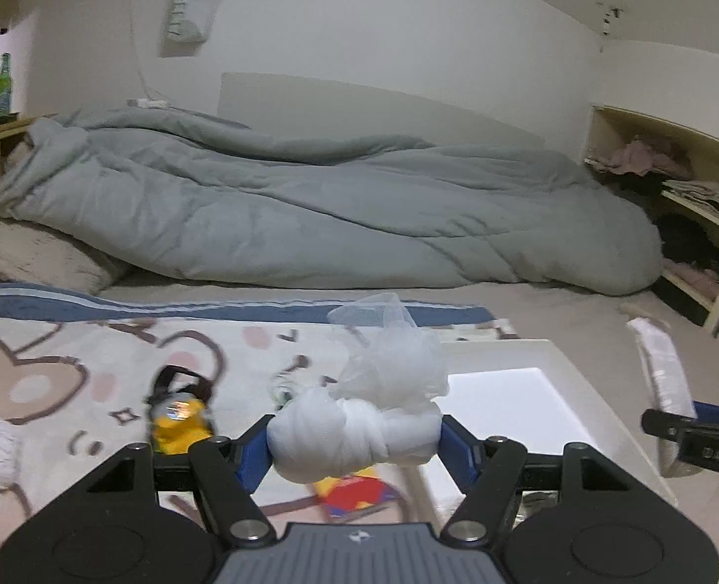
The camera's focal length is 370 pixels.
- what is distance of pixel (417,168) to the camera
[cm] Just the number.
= 94.5
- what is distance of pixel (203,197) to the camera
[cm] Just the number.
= 63.5
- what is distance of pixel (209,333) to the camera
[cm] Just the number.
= 43.5
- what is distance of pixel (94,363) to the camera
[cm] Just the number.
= 36.6
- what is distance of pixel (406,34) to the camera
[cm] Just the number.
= 96.7
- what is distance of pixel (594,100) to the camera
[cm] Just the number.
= 117.5
